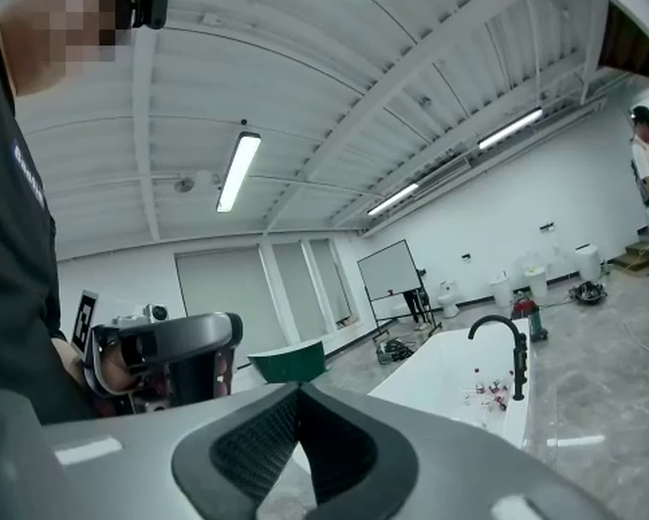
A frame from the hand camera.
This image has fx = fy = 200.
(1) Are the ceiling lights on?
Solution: Yes, they're on
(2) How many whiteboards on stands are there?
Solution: Just one
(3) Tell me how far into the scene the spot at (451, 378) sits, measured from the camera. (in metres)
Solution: Approx. 1.29 m
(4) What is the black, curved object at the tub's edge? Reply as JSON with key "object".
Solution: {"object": "faucet"}
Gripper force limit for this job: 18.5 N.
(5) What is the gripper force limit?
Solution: 18.5 N
